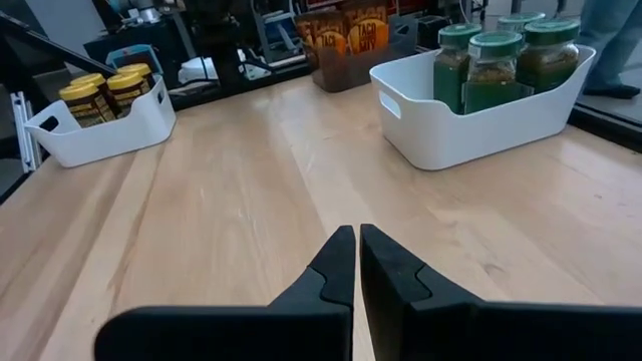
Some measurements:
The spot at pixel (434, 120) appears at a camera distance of 0.300 m.
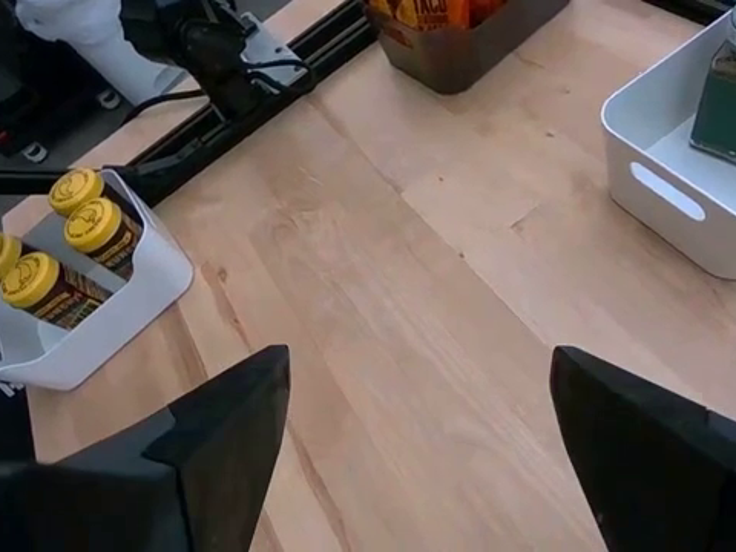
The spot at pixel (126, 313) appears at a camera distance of 0.466 m.
